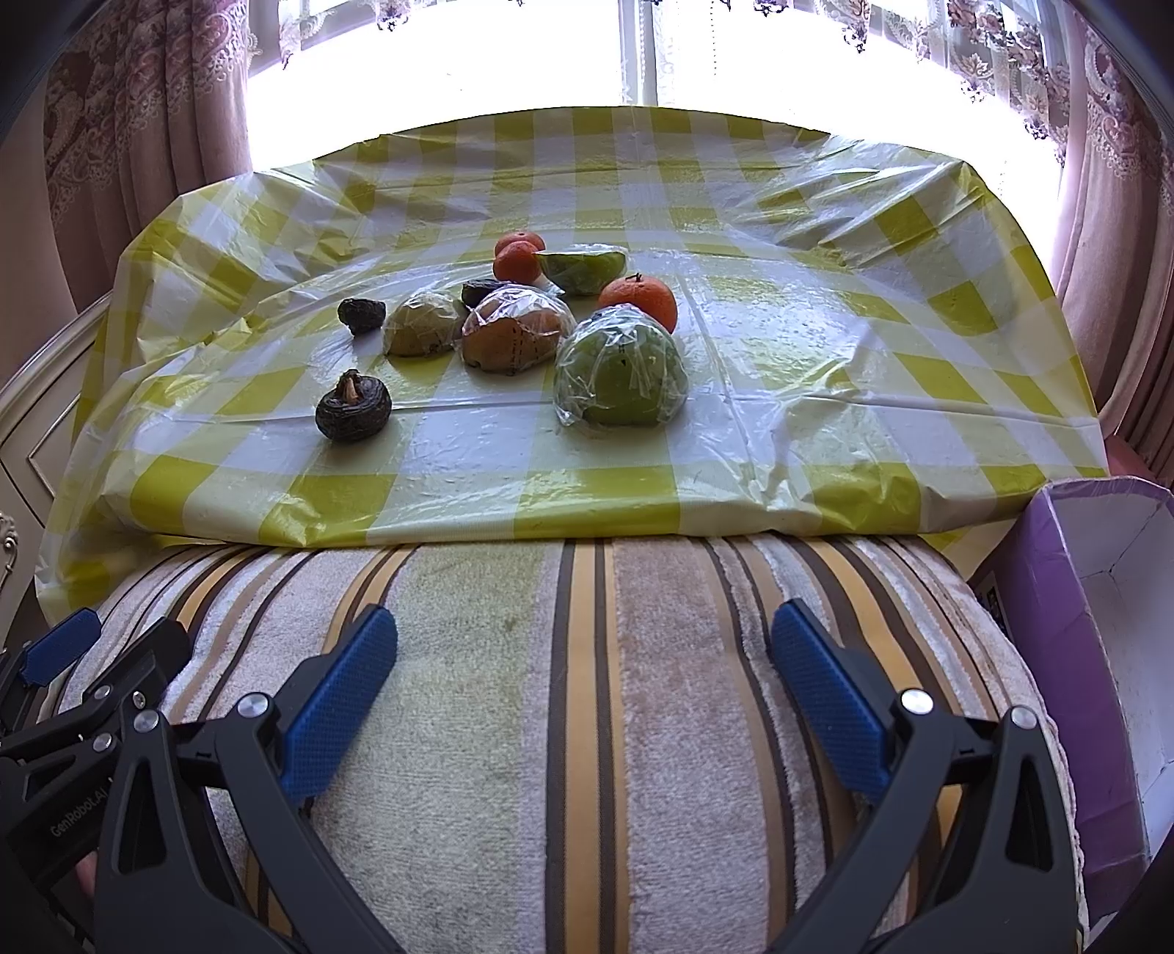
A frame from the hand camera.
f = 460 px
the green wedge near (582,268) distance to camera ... 0.276 metres
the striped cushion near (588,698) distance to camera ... 0.103 metres
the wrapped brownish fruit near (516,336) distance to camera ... 0.223 metres
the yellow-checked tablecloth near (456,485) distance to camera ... 0.175 metres
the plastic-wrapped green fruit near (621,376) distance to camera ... 0.183 metres
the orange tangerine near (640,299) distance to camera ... 0.222 metres
